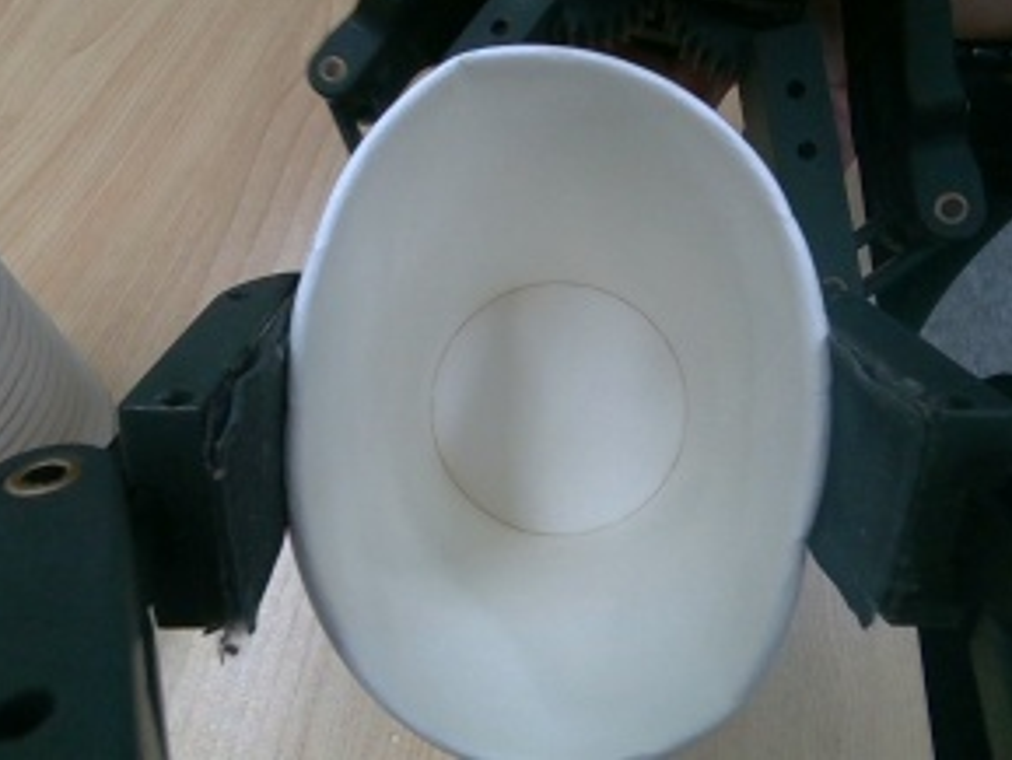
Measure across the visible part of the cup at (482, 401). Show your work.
Real size: about 6.1 cm
Edges: (292, 401), (824, 401)
Size in the image = 824 - 292 = 532 px
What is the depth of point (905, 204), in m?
0.125
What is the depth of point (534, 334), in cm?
11.6
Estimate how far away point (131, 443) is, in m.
0.070
